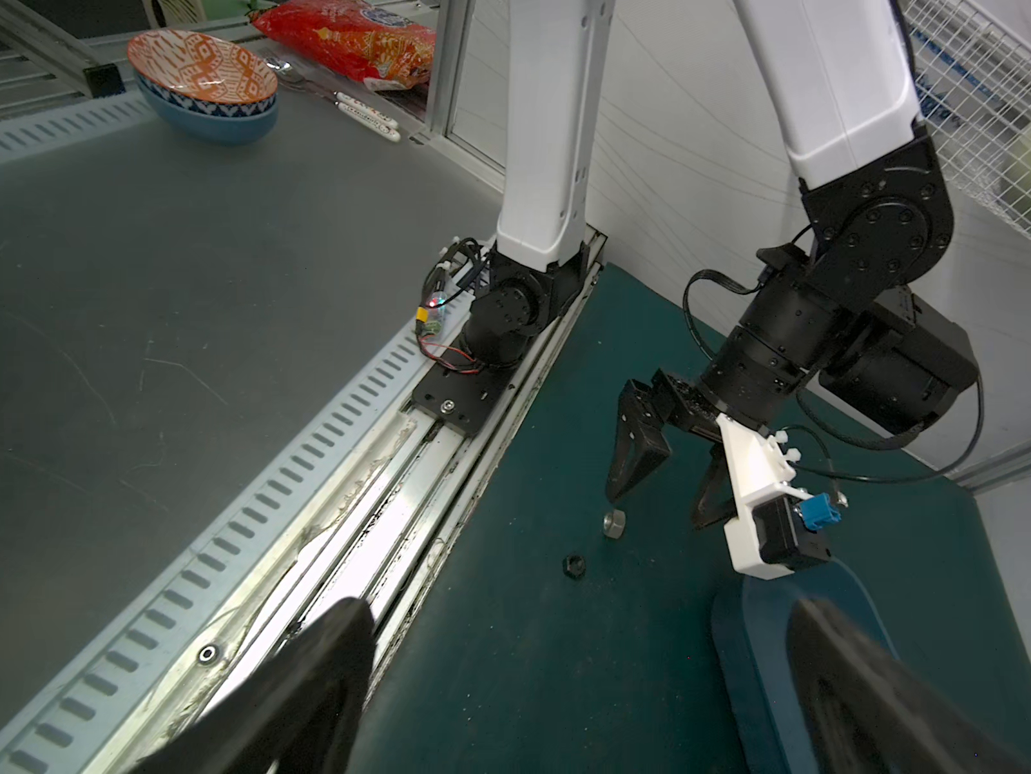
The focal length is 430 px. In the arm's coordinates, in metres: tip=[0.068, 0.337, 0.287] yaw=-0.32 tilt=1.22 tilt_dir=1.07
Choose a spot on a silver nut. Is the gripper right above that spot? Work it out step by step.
Silver nut: at (614, 520)
Going straight down, the gripper lands at: (389, 728)
Gap right in the image: about 0.166 m
Gap up in the image: about 0.158 m
Image right, in the arm's axes = (cos(yaw), sin(yaw)) = (cos(-0.32), sin(-0.32)) = (0.949, -0.315)
Image up, in the arm's axes = (-sin(yaw), cos(yaw)) = (0.315, 0.949)
Move = gap right * image right + gap up * image up = 0.166 * (0.949, -0.315) + 0.158 * (0.315, 0.949) = (0.207, 0.098) m
Target = tip + move = (0.068, 0.337) + (0.207, 0.098) = (0.275, 0.435) m
Distance to move = sqrt(0.207^2 + 0.098^2) = 0.229 m
Lined up (within 0.02 m)? 0.229 >= 0.02, so no
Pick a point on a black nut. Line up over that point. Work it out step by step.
Black nut: at (575, 565)
Going straight down, the gripper lands at: (389, 728)
Gap right in the image: about 0.134 m
Gap up in the image: about 0.118 m
Image right, in the arm's axes = (cos(yaw), sin(yaw)) = (cos(-0.32), sin(-0.32)) = (0.949, -0.315)
Image up, in the arm's axes = (-sin(yaw), cos(yaw)) = (0.315, 0.949)
Move = gap right * image right + gap up * image up = 0.134 * (0.949, -0.315) + 0.118 * (0.315, 0.949) = (0.164, 0.070) m
Target = tip + move = (0.068, 0.337) + (0.164, 0.070) = (0.232, 0.407) m
Distance to move = sqrt(0.164^2 + 0.070^2) = 0.178 m
Lined up to begin with (within 0.02 m)? 0.178 >= 0.02, so no
